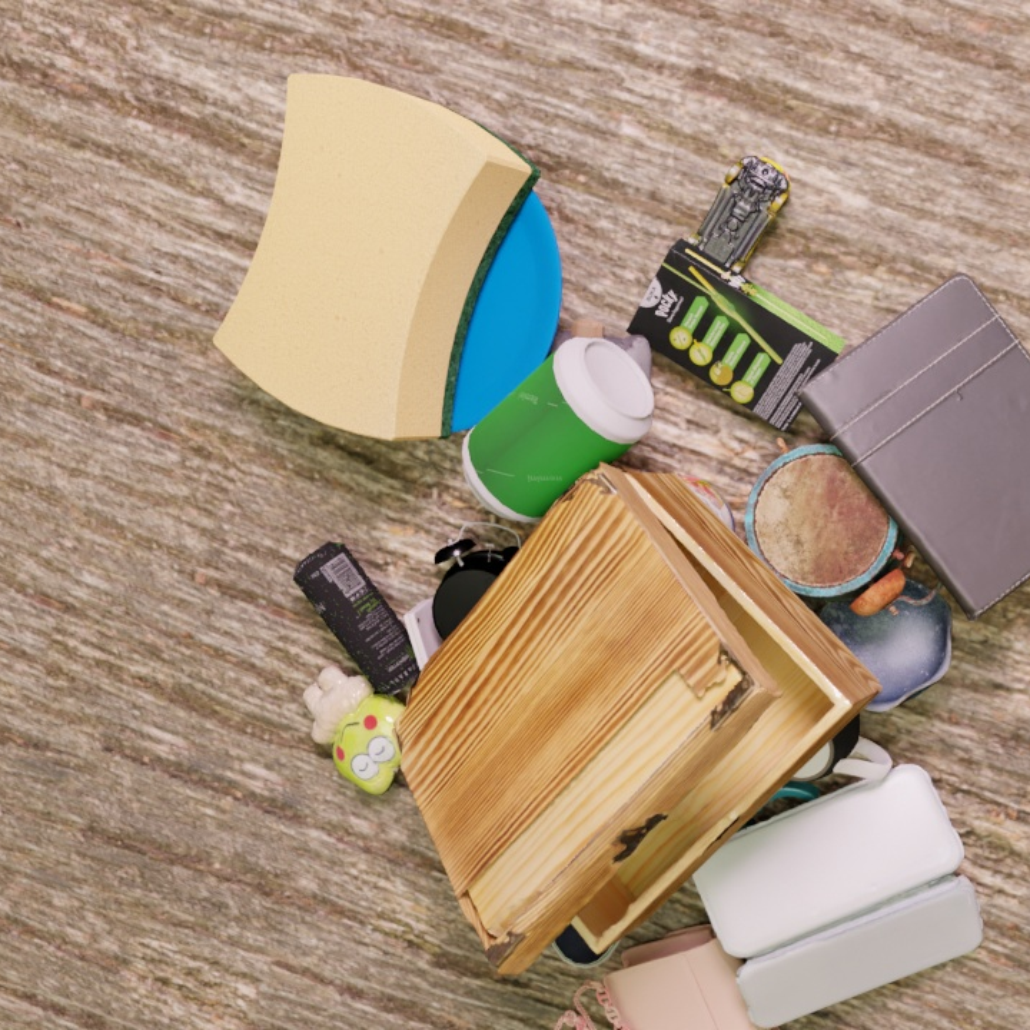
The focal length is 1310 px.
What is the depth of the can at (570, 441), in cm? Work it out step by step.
Edges: (481, 502), (635, 360)
Physical span ≈ 15.4 cm
Span in pixels = √((635 - 481)² + (502 - 360)²) = 209 px
Depth = focal length · physical span / span in pixels = 1310 · 15.4 / 209 = 96.5 cm
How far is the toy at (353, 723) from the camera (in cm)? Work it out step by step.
Edges: (361, 676), (361, 790)
Physical span ≈ 10.0 cm
Span in pixels = 790 - 676 = 114 px
Depth = focal length · physical span / span in pixels = 1310 · 10.0 / 114 = 114.9 cm
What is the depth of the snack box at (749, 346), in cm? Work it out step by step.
Edges: (660, 263), (824, 370)
Physical span ≈ 14.9 cm
Span in pixels = √((824 - 660)² + (370 - 263)²) = 196 px
Depth = focal length · physical span / span in pixels = 1310 · 14.9 / 196 = 99.6 cm
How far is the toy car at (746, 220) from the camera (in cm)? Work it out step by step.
Edges: (773, 161), (711, 258)
Physical span ≈ 8.7 cm
Span in pixels = √((773 - 711)² + (258 - 161)²) = 115 px
Depth = focal length · physical span / span in pixels = 1310 · 8.7 / 115 = 99.1 cm
